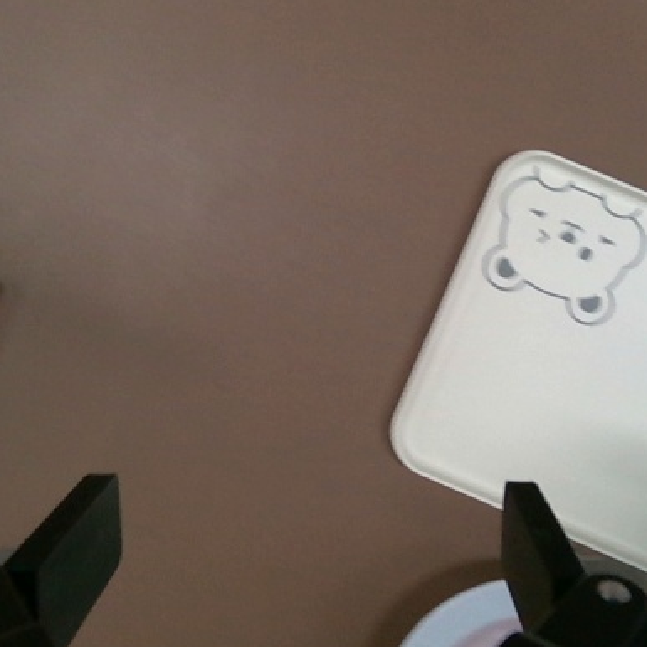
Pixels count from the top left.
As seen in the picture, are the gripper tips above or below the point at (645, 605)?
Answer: above
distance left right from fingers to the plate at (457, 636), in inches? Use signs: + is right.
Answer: 3.4
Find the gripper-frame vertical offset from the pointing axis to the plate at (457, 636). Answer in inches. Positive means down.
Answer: 9.1
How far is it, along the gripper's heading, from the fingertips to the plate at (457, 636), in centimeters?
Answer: 28.9
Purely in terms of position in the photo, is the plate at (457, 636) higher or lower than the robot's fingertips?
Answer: lower
